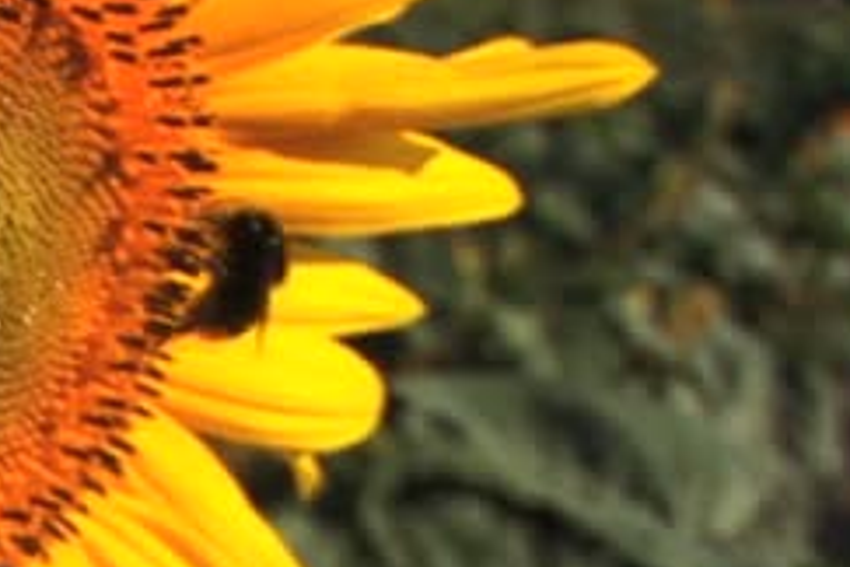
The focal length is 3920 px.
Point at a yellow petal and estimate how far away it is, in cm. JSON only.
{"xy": [425, 89], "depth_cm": 31.7}
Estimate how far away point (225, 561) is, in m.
0.332
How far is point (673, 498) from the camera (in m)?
0.437
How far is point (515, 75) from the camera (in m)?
0.316
